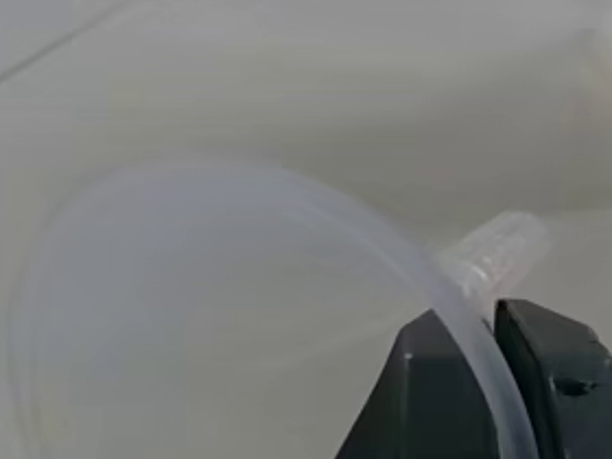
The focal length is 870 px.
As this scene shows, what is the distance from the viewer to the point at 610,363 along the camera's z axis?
0.244 feet

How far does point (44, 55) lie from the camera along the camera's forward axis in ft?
0.88

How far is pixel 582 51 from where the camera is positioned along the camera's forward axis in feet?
0.89

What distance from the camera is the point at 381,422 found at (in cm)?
7.1

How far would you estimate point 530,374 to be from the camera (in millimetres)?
74

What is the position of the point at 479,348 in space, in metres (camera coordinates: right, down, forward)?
(0.016, 0.011, 0.077)

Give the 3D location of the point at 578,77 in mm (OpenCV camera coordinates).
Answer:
(84, -47, 262)

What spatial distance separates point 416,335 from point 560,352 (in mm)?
13

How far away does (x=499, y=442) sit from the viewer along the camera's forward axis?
67 mm

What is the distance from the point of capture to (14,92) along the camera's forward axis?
254 millimetres

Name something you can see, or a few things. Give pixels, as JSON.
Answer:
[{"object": "clear funnel", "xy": [215, 372]}]

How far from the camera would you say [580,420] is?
66 mm
